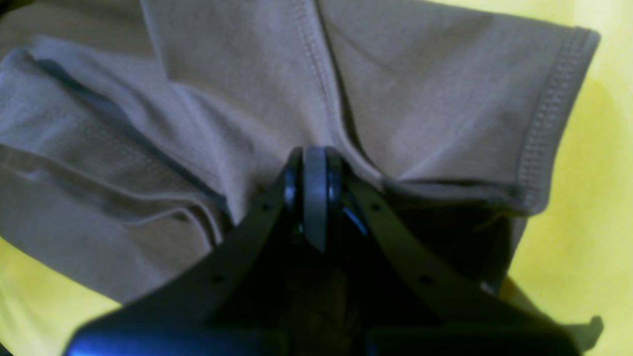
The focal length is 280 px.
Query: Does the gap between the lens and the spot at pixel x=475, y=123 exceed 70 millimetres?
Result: yes
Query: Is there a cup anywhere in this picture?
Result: No, there isn't one.
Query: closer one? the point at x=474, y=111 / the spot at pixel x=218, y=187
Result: the point at x=474, y=111
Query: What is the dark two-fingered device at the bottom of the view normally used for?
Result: It is normally used for grasping and moving objects.
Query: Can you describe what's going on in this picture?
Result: A crumpled piece of grey fabric with stitched seams lies on a bright yellow surface. Dark, blurry gripper parts reach in from the bottom of the view, right up against the cloth.
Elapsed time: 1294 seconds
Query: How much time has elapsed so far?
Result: 1294 seconds have elapsed.
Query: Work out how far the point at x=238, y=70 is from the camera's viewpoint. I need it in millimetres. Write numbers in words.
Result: one hundred twenty-five millimetres
